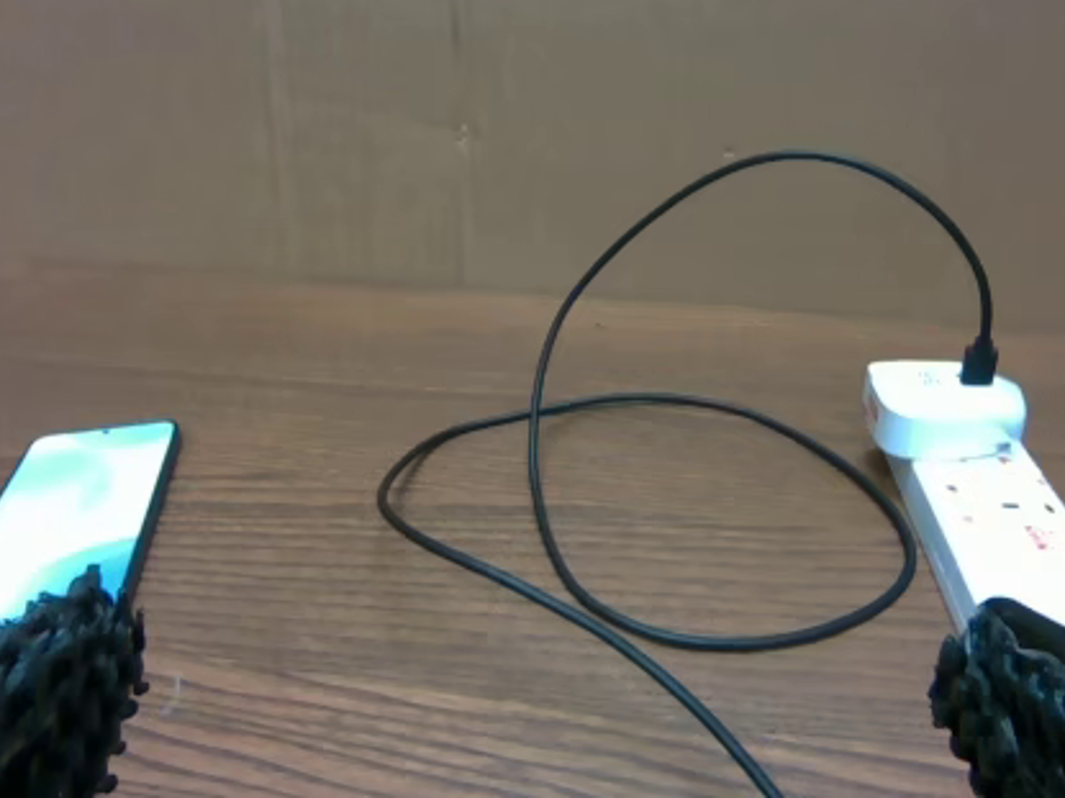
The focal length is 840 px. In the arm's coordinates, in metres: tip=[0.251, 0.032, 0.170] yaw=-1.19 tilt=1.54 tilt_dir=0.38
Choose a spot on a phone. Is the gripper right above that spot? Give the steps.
Phone: pixel (70, 519)
Going straight down, the gripper lands: below the picture
Error right in the picture ≈ -0.225 m
Error up in the picture ≈ 0.231 m
Picture right, in the arm's axes = (cos(yaw), sin(yaw)) = (cos(-1.19), sin(-1.19)) = (0.372, -0.928)
Picture up, in the arm's axes = (-sin(yaw), cos(yaw)) = (0.928, 0.372)
Move = error right × picture right + error up × picture up = -0.225 × (0.372, -0.928) + 0.231 × (0.928, 0.372) = (0.131, 0.295) m
New position = tip + move = (0.251, 0.032) + (0.131, 0.295) = (0.382, 0.327) m
Distance to move = √(0.131² + 0.295²) = 0.323 m
Lined up (within 0.02 m)? 0.323 ≥ 0.02, so no
